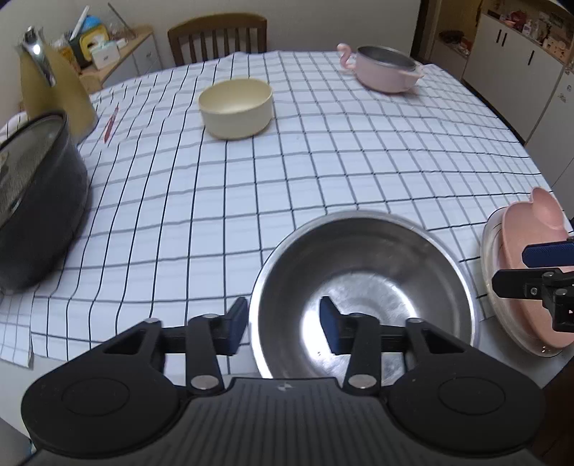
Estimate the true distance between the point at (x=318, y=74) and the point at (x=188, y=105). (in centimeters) 27.1
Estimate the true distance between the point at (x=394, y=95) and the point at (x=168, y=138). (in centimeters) 42.3
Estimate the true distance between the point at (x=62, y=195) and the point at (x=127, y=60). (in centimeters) 74.7
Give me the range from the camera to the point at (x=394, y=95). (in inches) 17.3
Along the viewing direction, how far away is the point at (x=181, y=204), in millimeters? 300
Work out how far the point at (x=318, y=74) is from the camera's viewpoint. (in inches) 18.8
